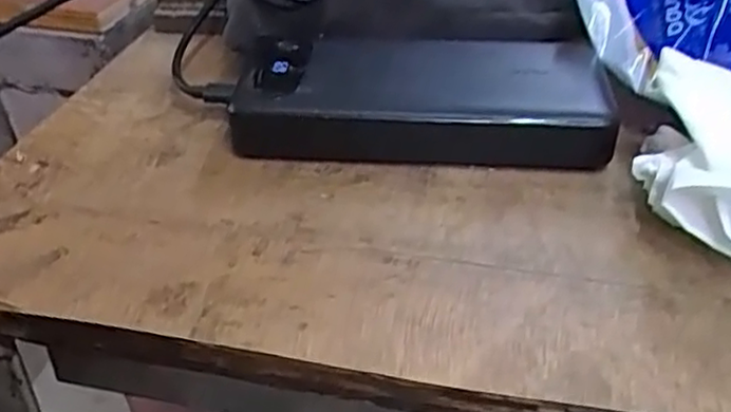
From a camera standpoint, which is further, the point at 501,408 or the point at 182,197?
the point at 182,197

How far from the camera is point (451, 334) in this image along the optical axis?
23.4 cm

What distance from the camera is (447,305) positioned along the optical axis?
0.800ft

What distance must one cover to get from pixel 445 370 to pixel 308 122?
12.1cm

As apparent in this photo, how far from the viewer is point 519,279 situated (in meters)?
0.252

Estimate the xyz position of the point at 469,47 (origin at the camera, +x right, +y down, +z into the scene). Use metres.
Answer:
(0.046, -0.071, 0.339)

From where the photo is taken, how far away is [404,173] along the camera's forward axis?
30.3 cm

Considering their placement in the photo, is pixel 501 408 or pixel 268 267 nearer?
pixel 501 408

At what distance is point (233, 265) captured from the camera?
258 millimetres

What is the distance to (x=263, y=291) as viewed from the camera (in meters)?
0.250

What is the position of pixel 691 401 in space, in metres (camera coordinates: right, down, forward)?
(0.092, 0.055, 0.214)

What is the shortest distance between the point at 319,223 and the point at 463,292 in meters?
0.060

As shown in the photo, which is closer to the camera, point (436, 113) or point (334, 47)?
point (436, 113)

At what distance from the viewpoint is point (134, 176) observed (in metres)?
0.301

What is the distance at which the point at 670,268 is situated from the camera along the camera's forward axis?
0.256 metres

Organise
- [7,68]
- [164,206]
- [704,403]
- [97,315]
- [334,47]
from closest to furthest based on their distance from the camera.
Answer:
[704,403], [97,315], [164,206], [334,47], [7,68]

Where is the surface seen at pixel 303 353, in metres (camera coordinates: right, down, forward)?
(-0.019, 0.044, 0.229)

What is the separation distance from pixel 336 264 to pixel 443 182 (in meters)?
0.064

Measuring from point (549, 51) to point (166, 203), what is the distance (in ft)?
0.567

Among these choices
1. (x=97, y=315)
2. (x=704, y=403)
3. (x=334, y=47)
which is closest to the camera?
(x=704, y=403)

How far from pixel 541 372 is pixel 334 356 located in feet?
0.201

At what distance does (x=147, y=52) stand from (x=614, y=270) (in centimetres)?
26.1

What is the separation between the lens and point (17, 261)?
264 mm
